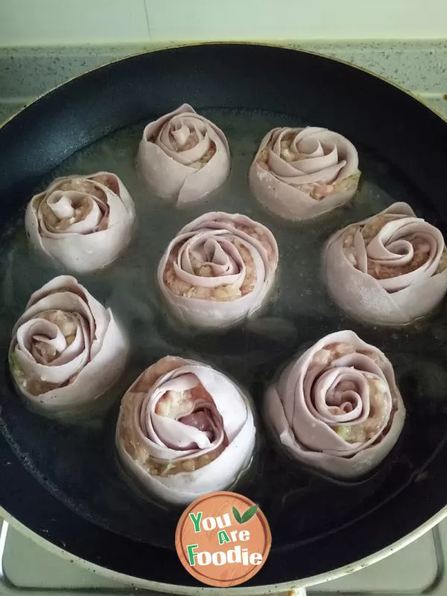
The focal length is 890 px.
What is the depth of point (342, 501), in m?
0.42
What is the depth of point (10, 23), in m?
0.53
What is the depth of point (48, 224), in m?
0.48
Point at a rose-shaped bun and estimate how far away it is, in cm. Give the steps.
Location: (185, 430)
Edges: (171, 356), (195, 498)
Apparent span = sqrt((195 - 171)**2 + (498 - 356)**2) = 144 px
True span ~ 6.6 cm
Depth = focal length * true span / apparent span = 890 * 6.6 / 144 = 40.8 cm
